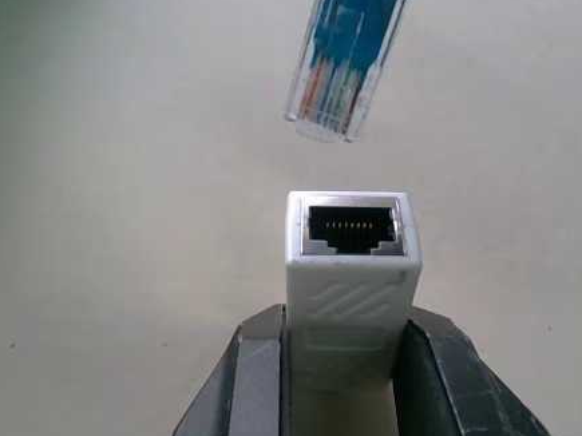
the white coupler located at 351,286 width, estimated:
2.0 cm.
